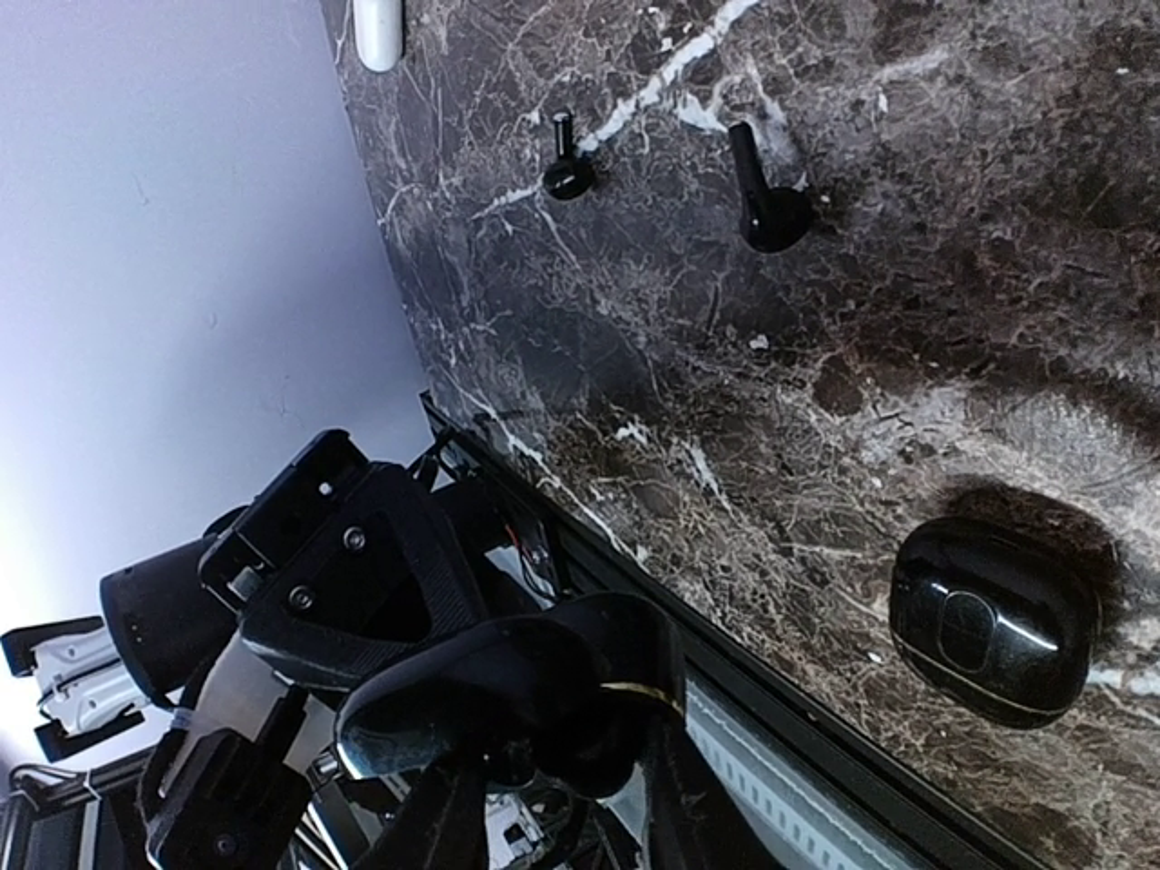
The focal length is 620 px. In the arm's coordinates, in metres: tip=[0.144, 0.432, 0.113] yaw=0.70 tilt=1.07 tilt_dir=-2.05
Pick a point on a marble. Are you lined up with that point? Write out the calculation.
Marble: at (754, 417)
Spot straight below the gripper: (565, 751)
Error right in the picture ≈ -0.062 m, ignoring height (the point only appears right of the landing spot because of the viewpoint)
Error up in the picture ≈ -0.024 m, ignoring height (the point only appears above the landing spot because of the viewpoint)
Picture right, in the arm's axes = (cos(yaw), sin(yaw)) = (cos(0.70), sin(0.70)) = (0.765, 0.644)
Picture up, in the arm's axes = (-sin(yaw), cos(yaw)) = (-0.644, 0.765)
Move = error right · picture right + error up · picture up = -0.062 · (0.765, 0.644) + (-0.024) · (-0.644, 0.765) = (-0.032, -0.058) m
Target = tip + move = (0.144, 0.432) + (-0.032, -0.058) = (0.112, 0.374) m
Distance to move = √((-0.032)² + (-0.058)²) = 0.066 m
Lined up (within 0.02 m)? 0.066 ≥ 0.02, so no
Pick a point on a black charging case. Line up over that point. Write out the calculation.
Black charging case: at (992, 617)
Spot straight below the gripper: (565, 751)
Error right in the picture ≈ 0.029 m
Error up in the picture ≈ 0.007 m
Picture right, in the arm's axes = (cos(yaw), sin(yaw)) = (cos(0.70), sin(0.70)) = (0.765, 0.644)
Picture up, in the arm's axes = (-sin(yaw), cos(yaw)) = (-0.644, 0.765)
Move = error right · picture right + error up · picture up = 0.029 · (0.765, 0.644) + 0.007 · (-0.644, 0.765) = (0.018, 0.024) m
Target = tip + move = (0.144, 0.432) + (0.018, 0.024) = (0.162, 0.456) m
Distance to move = √(0.018² + 0.024²) = 0.030 m
Lined up to begin with (within 0.02 m)? 0.030 ≥ 0.02, so no
